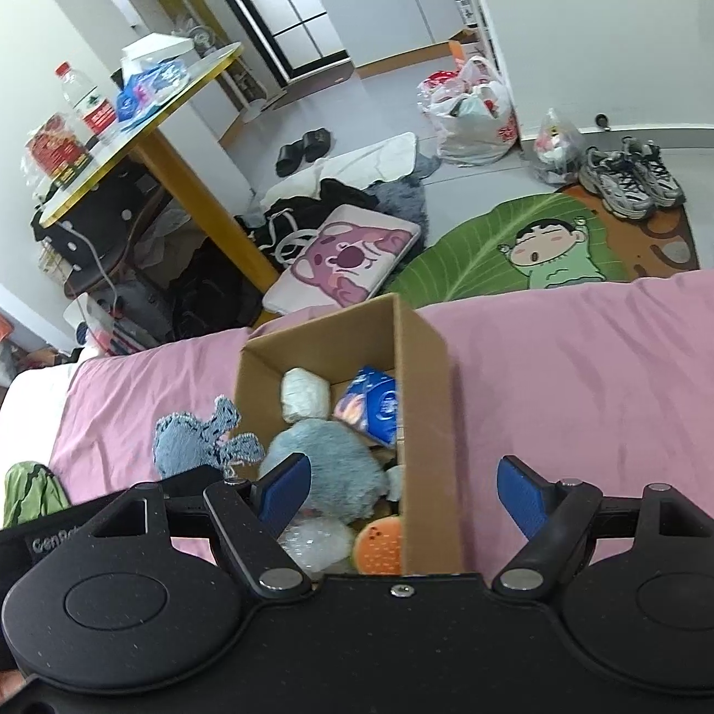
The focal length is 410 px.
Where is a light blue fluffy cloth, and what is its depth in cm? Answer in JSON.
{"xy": [349, 479], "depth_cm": 27.4}
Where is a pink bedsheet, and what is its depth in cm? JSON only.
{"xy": [691, 380], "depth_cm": 26.6}
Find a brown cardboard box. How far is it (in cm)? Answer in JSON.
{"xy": [379, 333], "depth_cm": 31.6}
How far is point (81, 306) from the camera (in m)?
0.969
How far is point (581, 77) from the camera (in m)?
0.865
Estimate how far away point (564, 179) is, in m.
0.990
